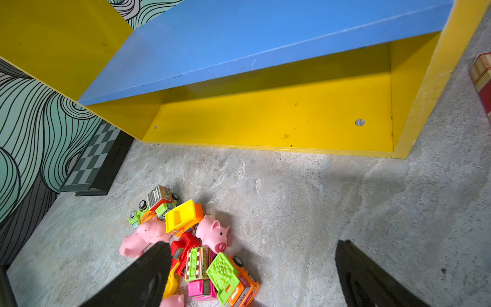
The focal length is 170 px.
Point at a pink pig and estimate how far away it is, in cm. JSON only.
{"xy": [210, 231], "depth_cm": 20.3}
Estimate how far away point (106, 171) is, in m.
0.394
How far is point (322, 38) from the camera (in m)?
0.101
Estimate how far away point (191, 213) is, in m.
0.232
